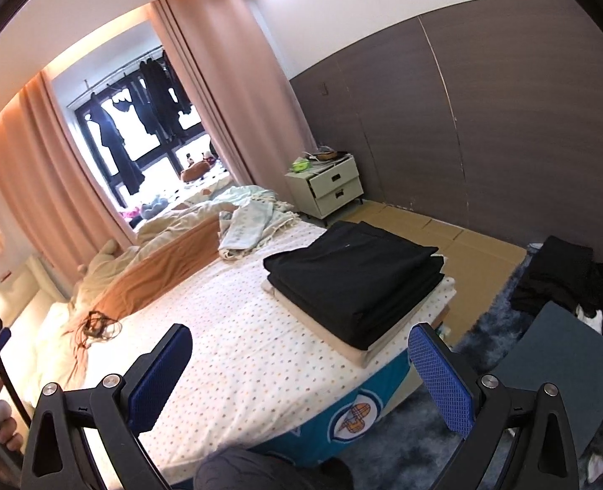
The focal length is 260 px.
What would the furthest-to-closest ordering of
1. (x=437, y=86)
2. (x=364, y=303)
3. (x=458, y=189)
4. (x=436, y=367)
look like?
(x=458, y=189)
(x=437, y=86)
(x=364, y=303)
(x=436, y=367)

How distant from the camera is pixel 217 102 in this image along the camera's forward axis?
62.58 inches

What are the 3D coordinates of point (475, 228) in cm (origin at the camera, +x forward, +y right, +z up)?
(116.4, 94.3, 9.3)

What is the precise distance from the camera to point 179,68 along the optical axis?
136.8 centimetres

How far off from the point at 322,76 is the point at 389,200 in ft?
3.31

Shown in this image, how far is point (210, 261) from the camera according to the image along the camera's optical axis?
1130mm

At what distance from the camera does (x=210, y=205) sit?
4.396 feet

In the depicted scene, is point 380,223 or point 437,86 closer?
point 437,86

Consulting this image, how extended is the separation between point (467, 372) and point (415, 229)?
1.50m

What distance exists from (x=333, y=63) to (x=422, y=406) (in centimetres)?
183.5

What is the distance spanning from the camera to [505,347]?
629 mm

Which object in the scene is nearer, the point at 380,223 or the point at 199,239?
the point at 199,239

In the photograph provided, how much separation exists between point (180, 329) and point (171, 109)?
2.37 meters

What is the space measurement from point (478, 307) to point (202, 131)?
2865 millimetres

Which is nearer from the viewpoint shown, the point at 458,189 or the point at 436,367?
the point at 436,367

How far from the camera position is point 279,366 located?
20.25 inches

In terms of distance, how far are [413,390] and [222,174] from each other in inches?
83.00

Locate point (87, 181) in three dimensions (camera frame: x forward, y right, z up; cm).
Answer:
(133.6, -153.6, 46.6)

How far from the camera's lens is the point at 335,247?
619 mm

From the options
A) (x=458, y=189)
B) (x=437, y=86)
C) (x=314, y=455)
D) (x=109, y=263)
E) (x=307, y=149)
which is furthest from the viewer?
(x=307, y=149)

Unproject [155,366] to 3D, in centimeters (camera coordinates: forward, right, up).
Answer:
(7.5, -5.3, -4.4)

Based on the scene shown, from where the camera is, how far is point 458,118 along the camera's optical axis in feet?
2.97

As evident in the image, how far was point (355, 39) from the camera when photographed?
3.548ft
